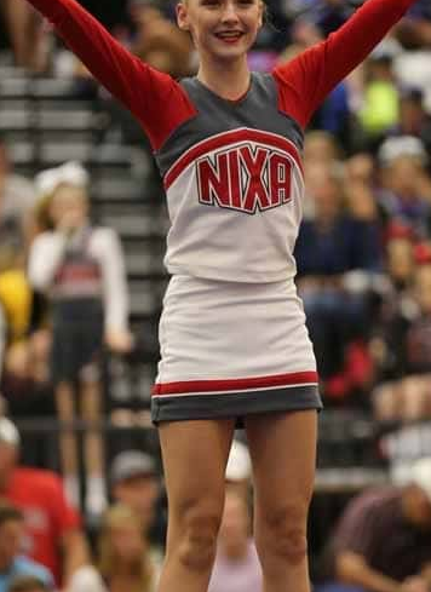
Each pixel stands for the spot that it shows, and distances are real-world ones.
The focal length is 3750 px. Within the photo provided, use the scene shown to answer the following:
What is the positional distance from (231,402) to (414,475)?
313 inches

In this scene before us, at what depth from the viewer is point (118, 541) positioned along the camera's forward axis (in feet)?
49.2

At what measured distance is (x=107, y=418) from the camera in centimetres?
1700

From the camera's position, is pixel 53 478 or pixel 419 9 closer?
pixel 53 478

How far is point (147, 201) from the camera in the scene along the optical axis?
21.7 m

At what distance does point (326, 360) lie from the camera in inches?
709

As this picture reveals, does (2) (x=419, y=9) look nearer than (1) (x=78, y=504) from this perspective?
No

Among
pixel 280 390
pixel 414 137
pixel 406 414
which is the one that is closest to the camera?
pixel 280 390

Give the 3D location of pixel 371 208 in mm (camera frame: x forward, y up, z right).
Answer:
(19640, 456, 814)

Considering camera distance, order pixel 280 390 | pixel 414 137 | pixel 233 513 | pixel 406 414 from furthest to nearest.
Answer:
pixel 414 137 → pixel 406 414 → pixel 233 513 → pixel 280 390

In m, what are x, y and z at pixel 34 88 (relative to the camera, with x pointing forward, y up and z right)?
(22.58, 1.25, -1.09)

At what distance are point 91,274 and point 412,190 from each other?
3961 mm

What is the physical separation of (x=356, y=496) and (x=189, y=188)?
8475 mm

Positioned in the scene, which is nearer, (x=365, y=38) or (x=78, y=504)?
(x=365, y=38)

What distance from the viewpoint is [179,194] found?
27.8 feet

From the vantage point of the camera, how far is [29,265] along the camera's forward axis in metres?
17.7

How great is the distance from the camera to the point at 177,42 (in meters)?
20.2

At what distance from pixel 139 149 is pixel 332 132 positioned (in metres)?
1.17

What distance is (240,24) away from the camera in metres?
8.49

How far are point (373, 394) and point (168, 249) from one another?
9.02m

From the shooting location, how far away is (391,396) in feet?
58.4

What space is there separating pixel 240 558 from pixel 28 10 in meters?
7.21

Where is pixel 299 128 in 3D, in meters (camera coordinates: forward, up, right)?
(8.67, 0.39, 0.19)
